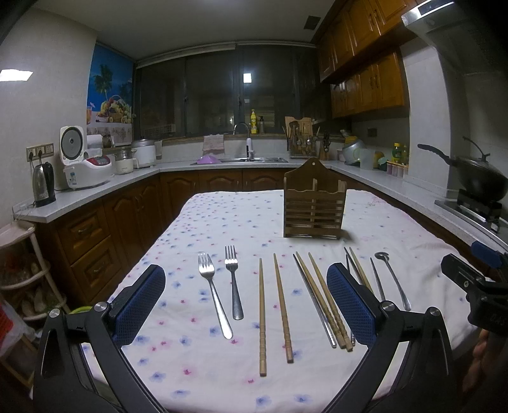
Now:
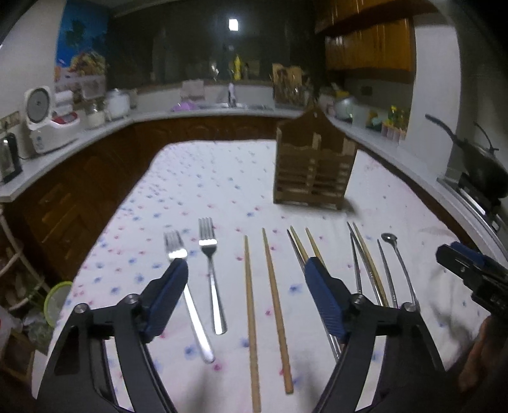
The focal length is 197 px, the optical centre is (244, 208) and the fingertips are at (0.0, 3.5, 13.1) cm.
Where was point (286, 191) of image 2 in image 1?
[293, 227]
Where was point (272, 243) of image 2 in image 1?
[281, 263]
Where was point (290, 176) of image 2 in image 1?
[296, 214]
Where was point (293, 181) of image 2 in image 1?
[299, 218]
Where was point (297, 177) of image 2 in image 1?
[301, 214]
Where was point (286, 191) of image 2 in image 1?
[294, 227]
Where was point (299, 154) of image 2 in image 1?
[301, 196]
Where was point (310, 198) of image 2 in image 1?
[313, 230]
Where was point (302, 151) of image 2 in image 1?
[302, 193]
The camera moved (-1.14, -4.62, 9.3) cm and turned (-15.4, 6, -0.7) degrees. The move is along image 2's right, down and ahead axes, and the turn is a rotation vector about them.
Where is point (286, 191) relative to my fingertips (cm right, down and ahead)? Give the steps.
Same point in image 1: (293, 227)
Lens distortion: too large to triangulate
Depth by eye ≈ 35.9 cm
Right of the camera = (x - centre x) · depth / focal length = (286 - 244) · 35.9 / 197 = 7.7 cm
Down from the camera = (y - centre y) · depth / focal length = (191 - 208) · 35.9 / 197 = -3.1 cm
From the fingertips = (right, down, depth) - fingertips = (7.7, -3.1, 35.9) - (0.0, 3.5, 13.1) = (7.7, -6.6, 22.8) cm
Between the fingers? no
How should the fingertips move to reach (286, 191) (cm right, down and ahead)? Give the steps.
Same point in image 1: (294, 227)
Lens distortion: too large to triangulate
Depth by eye ≈ 35.8 cm
Right of the camera ≈ 7.8 cm
Down from the camera ≈ -3.2 cm
From the fingertips = (right, down, depth) - fingertips = (7.8, -3.2, 35.8) - (0.0, 3.5, 13.1) = (7.8, -6.7, 22.7) cm
Between the fingers? no
